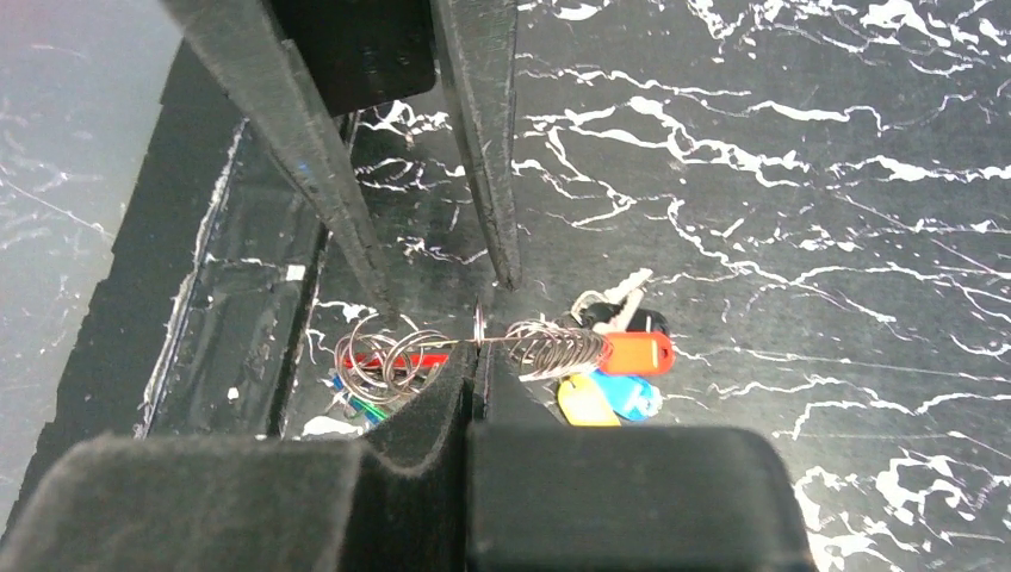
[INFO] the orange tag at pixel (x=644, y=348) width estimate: 2.0 centimeters
